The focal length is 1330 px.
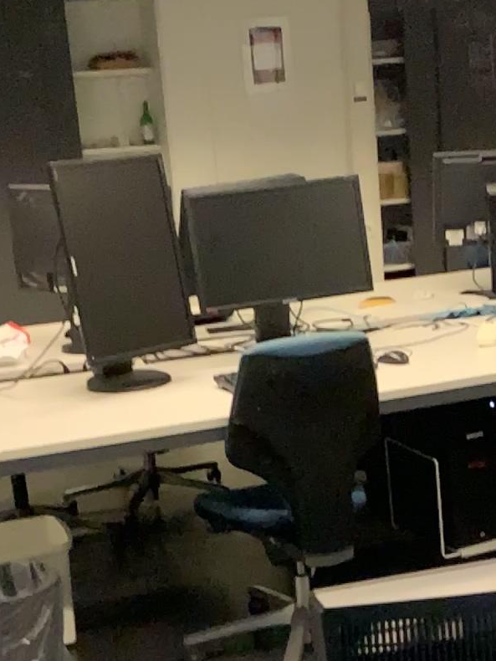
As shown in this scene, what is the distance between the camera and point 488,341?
13.3ft

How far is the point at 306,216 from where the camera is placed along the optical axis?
4.10m

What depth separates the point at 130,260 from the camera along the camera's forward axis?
149 inches

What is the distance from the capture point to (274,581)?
379cm

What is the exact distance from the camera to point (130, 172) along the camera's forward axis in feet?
12.4

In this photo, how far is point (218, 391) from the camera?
3.64 meters

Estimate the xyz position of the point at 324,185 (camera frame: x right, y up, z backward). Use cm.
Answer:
(24, 45, -417)

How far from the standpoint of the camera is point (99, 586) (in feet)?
13.3

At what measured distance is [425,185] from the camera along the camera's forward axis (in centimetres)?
500

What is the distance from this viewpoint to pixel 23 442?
3294mm
